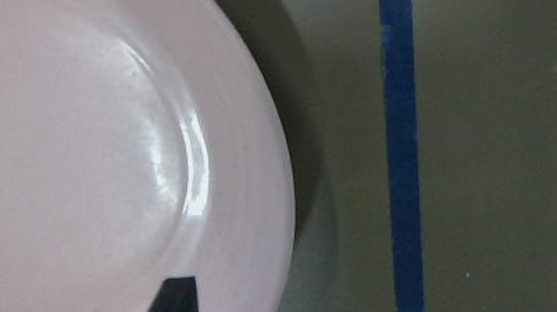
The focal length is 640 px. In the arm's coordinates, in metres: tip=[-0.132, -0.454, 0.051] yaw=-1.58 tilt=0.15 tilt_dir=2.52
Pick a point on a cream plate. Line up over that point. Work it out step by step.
Cream plate: pixel (84, 146)
Where the gripper would land: (382, 195)
Offset right in the image ~ -0.099 m
Offset up in the image ~ 0.018 m
Image right, in the arm's axes = (cos(yaw), sin(yaw)) = (cos(-1.58), sin(-1.58)) = (-0.009, -1.000)
Image up, in the arm's axes = (-sin(yaw), cos(yaw)) = (1.000, -0.009)
Move = offset right * image right + offset up * image up = -0.099 * (-0.009, -1.000) + 0.018 * (1.000, -0.009) = (0.019, 0.099) m
New position = tip + move = (-0.132, -0.454) + (0.019, 0.099) = (-0.113, -0.355) m
Length of the move = sqrt(0.019**2 + 0.099**2) = 0.101 m
Lined up already (within 0.02 m)? 0.101 >= 0.02, so no
